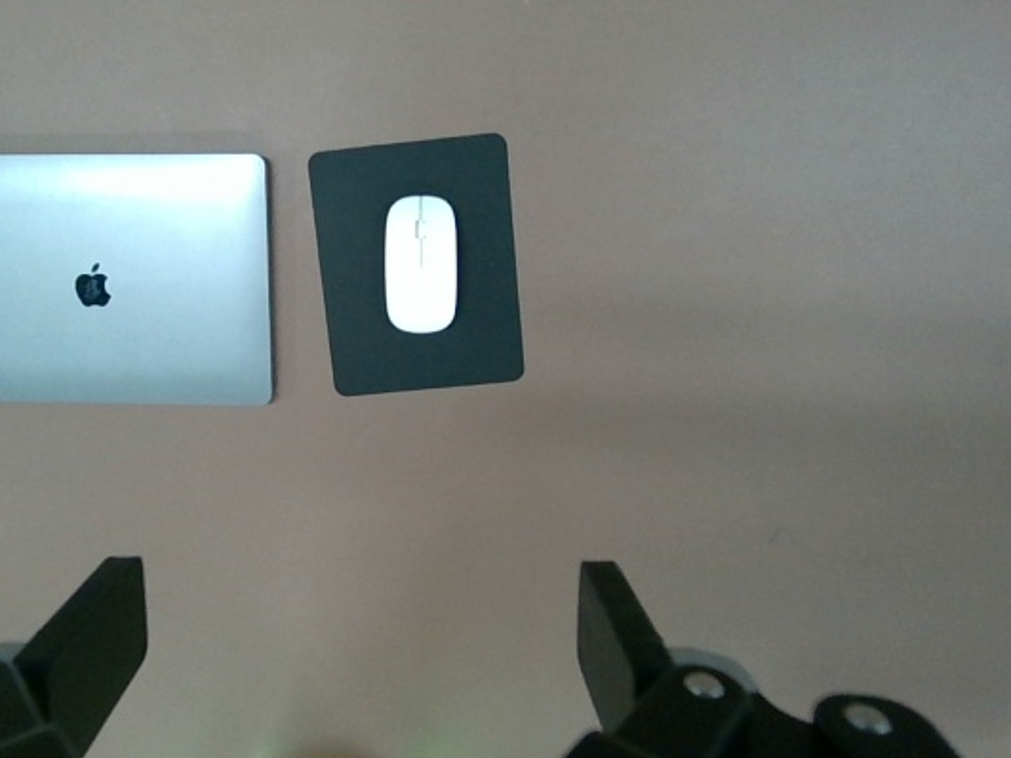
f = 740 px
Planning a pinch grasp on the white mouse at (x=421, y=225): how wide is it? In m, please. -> approx. 0.058 metres
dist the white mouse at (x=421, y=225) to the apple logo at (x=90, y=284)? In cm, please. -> approx. 28.4 centimetres
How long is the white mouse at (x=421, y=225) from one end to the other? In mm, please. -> approx. 113 millimetres
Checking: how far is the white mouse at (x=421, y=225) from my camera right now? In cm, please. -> approx. 60.1 centimetres
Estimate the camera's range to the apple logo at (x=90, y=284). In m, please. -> approx. 0.621 metres
